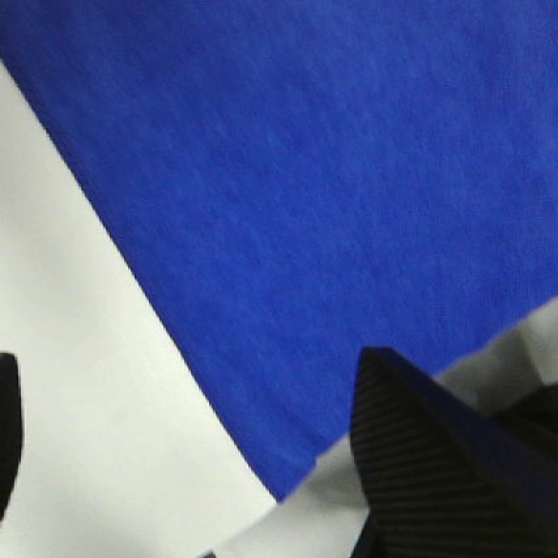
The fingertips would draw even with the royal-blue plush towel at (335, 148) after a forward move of one hundred fifty-two millimetres.
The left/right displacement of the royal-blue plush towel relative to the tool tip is sixty-two millimetres to the right.
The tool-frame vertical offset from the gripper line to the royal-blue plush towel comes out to ten millimetres up.
